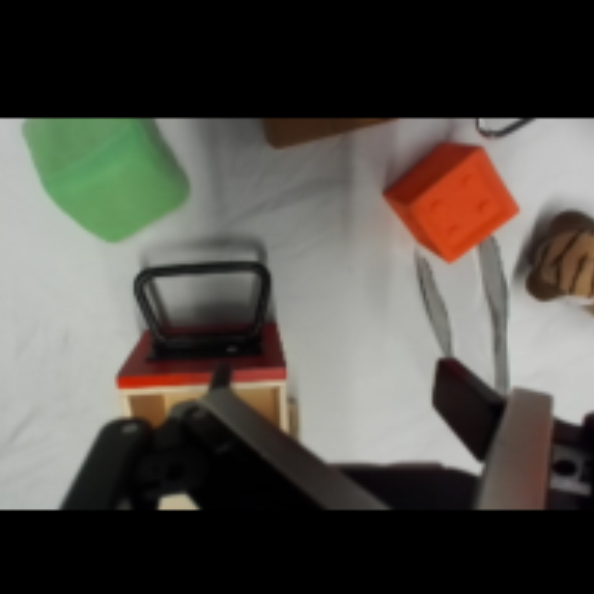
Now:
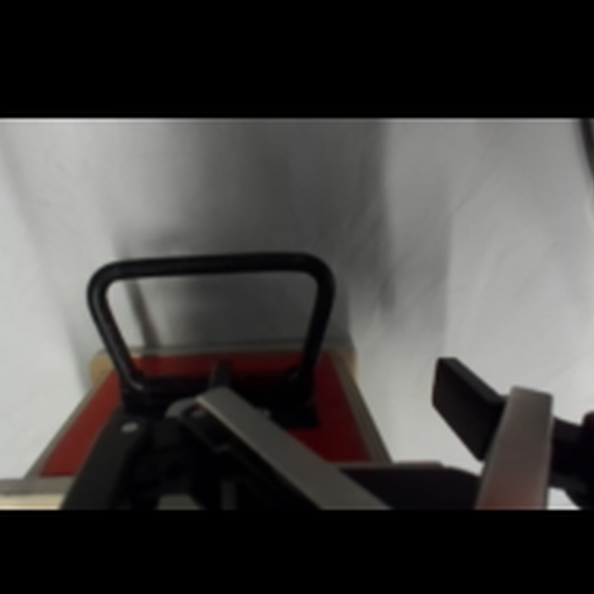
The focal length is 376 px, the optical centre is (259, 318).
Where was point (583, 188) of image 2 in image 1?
[427, 326]
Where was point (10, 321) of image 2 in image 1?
[95, 391]
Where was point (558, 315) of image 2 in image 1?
[416, 389]
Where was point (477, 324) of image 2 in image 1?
[370, 394]
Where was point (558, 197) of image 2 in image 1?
[413, 330]
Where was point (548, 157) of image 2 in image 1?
[406, 311]
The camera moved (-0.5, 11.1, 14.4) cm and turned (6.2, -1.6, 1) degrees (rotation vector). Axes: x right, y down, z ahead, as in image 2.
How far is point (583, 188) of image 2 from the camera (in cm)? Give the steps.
Match in image 1: (427, 326)
Lens distortion: small
With the camera's turn undone = (427, 326) rotated by (-6.2, 1.6, -1) degrees = (442, 364)
Disparity in y = 364 - 188 = 176 px
Pixels from centre = 364 - 318 = 46 px
Depth = (focal length · move down - pixels from centre · move ahead) / disparity = (376 · 11.1 - 46 · 14.4) / 176 = (4173.6 - 662.4) / 176 = 3511.2 / 176 = 19.9 cm
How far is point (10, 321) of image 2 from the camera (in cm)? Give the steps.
Match in image 1: (95, 391)
Lens distortion: small
With the camera's turn undone = (95, 391) rotated by (-6.2, 1.6, -1) degrees = (105, 436)
Disparity in y = 436 - 321 = 115 px
Pixels from centre = 436 - 318 = 118 px
Depth = (focal length · move down - pixels from centre · move ahead) / disparity = (376 · 11.1 - 118 · 14.4) / 115 = (4173.6 - 1699.2) / 115 = 2474.4 / 115 = 21.5 cm
